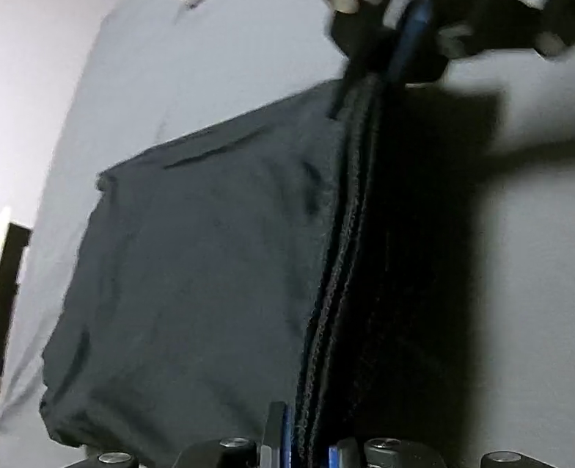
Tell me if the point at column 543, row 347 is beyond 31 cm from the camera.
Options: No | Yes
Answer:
No
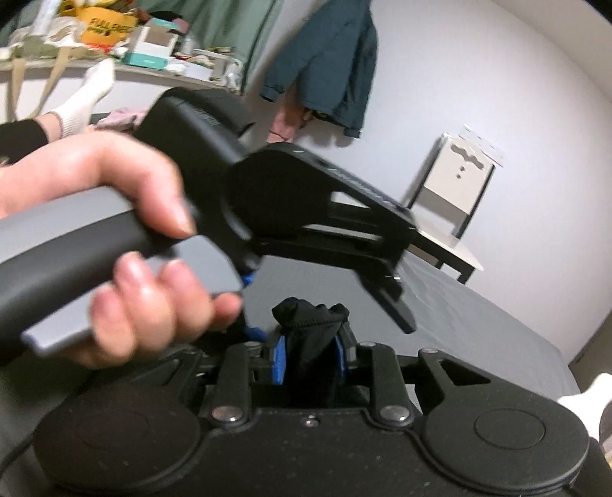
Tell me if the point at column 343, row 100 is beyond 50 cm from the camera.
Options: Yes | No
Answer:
Yes
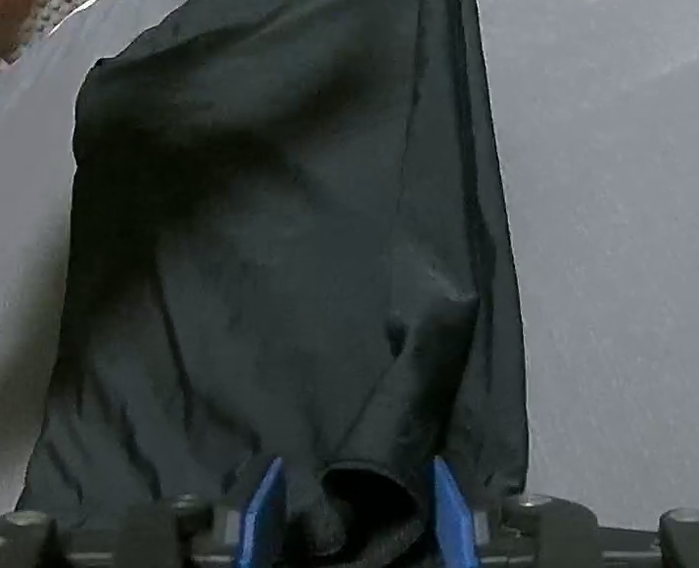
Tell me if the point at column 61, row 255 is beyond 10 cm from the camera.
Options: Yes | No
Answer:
Yes
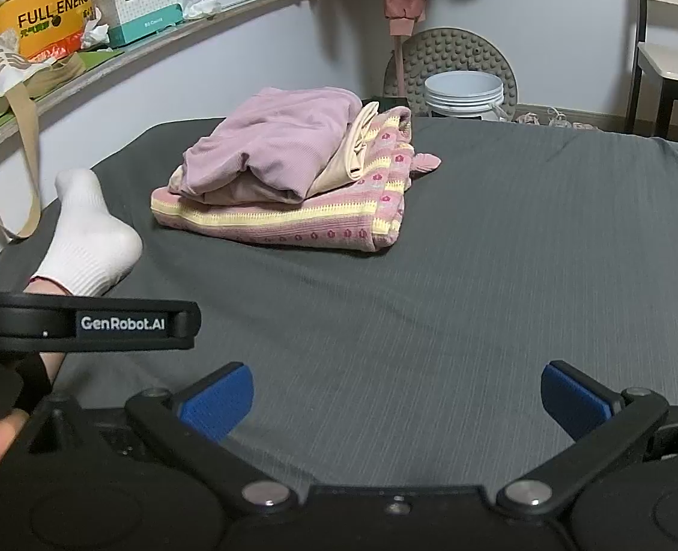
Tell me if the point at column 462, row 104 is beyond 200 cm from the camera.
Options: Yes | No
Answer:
No
